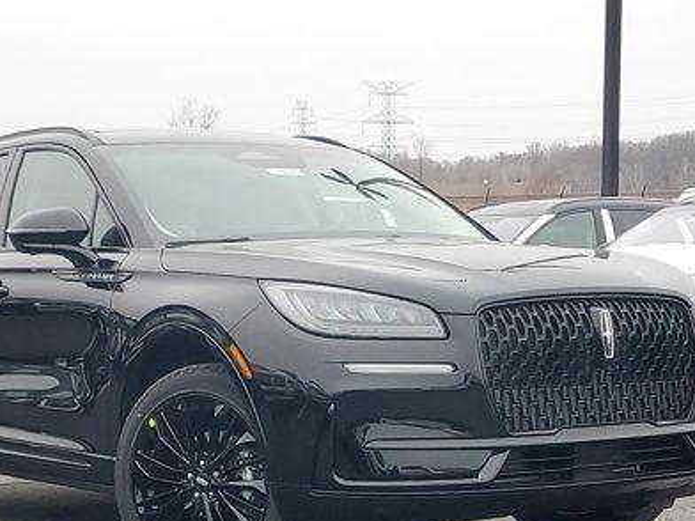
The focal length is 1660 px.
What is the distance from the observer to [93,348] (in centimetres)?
633

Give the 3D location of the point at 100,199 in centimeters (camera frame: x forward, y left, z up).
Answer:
(673, 101, 25)

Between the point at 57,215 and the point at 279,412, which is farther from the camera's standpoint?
the point at 57,215

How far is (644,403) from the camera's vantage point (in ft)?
18.9

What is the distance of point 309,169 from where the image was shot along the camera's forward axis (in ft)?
23.6

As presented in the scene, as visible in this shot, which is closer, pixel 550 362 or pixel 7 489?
pixel 550 362

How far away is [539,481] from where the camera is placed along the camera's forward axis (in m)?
5.42

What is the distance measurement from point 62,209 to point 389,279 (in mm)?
1563

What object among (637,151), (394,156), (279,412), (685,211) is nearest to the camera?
(279,412)

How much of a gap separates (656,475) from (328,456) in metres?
1.17

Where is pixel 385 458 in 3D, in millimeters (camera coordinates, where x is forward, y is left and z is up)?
(5336, -123, -637)

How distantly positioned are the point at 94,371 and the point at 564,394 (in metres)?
1.85

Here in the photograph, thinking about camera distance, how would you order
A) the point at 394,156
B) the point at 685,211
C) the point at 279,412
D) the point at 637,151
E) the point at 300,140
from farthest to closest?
the point at 394,156 → the point at 637,151 → the point at 685,211 → the point at 300,140 → the point at 279,412

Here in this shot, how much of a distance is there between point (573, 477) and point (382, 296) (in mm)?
866

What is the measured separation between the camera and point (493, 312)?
18.0 ft

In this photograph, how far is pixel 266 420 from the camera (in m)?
5.48

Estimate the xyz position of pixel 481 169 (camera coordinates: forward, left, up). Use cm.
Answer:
(4493, -360, 245)

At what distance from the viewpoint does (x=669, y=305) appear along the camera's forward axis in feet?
19.5

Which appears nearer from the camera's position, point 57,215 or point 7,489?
point 57,215

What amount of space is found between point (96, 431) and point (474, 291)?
1.67 meters

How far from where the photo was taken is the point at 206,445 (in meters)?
5.77

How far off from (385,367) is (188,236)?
53.7 inches

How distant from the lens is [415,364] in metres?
5.36
